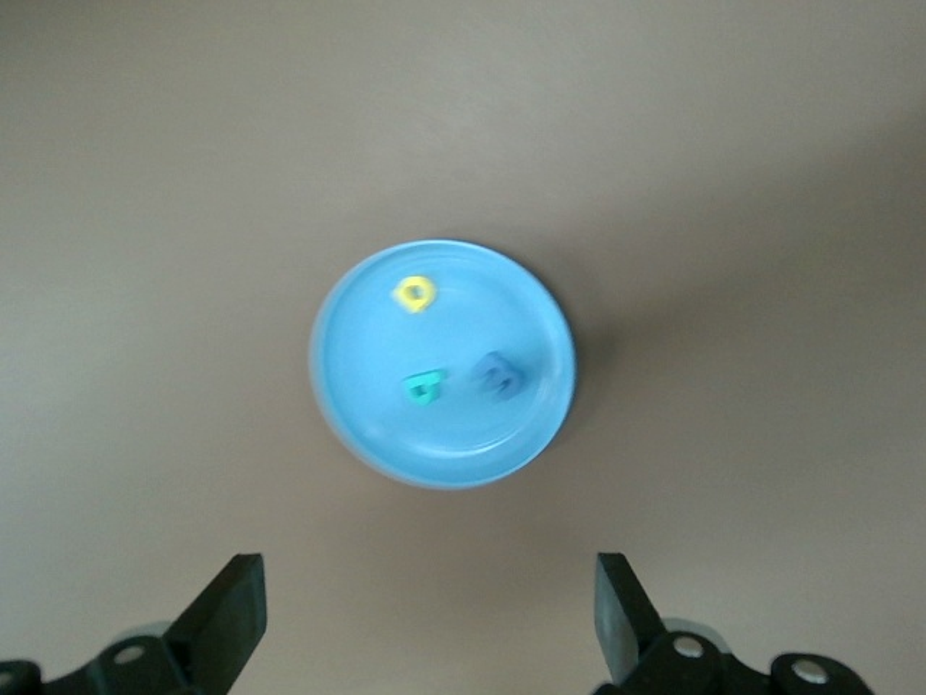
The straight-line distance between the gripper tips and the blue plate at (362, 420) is 29.8 cm.
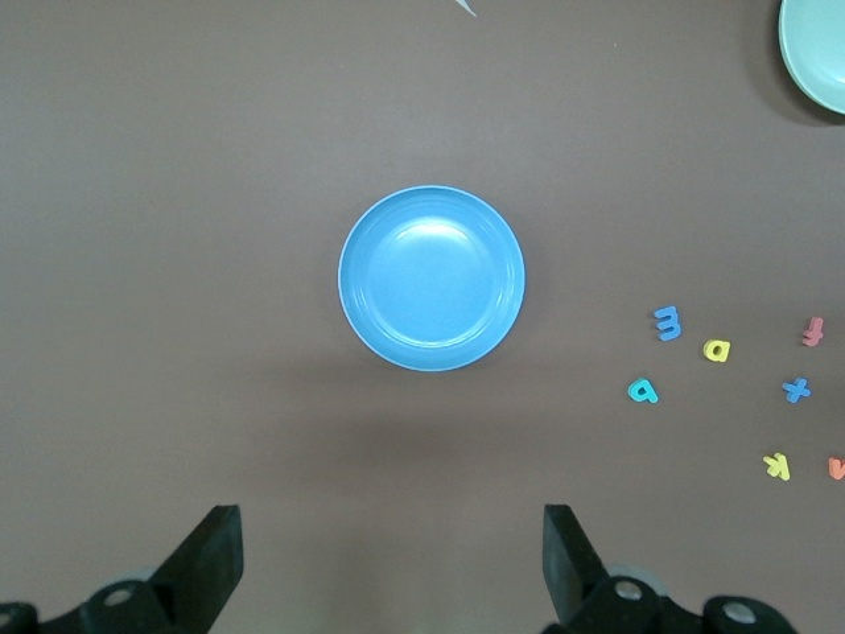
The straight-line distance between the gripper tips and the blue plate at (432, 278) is 41.3 cm.
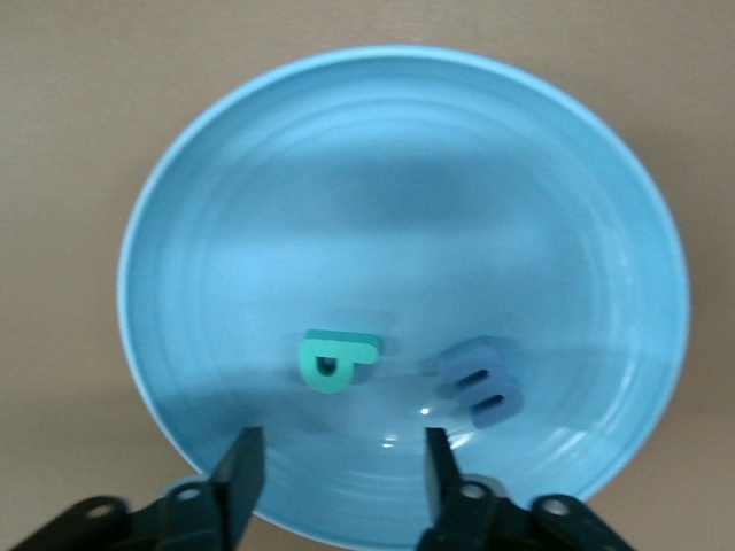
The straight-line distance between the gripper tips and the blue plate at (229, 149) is 11.3 cm.
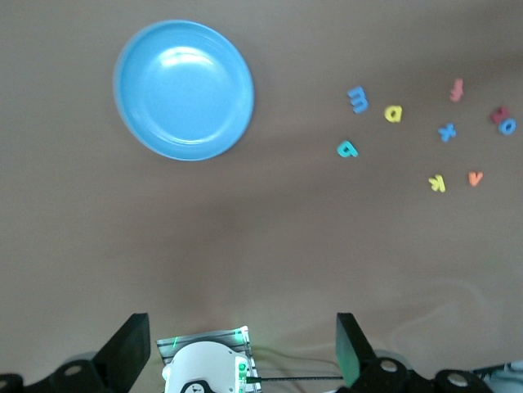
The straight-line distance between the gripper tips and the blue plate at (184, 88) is 40.7 cm.
